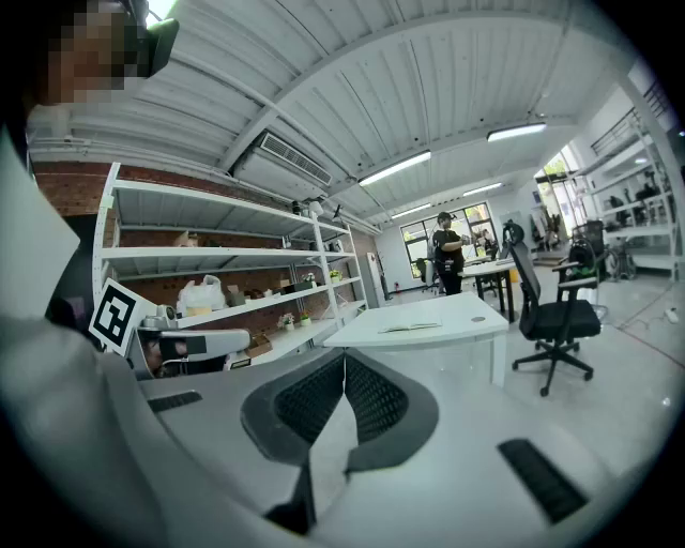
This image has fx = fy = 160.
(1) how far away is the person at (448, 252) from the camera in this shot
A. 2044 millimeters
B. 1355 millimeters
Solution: A
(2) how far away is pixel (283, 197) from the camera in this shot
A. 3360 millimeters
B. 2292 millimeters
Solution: B
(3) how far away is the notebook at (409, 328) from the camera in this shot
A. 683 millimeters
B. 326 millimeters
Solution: A
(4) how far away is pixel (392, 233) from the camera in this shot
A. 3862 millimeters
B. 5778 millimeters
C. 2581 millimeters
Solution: B
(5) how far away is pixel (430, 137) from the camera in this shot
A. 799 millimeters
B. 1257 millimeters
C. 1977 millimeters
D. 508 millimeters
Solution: C
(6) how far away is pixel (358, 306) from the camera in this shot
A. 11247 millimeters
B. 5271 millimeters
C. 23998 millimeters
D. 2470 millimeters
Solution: D
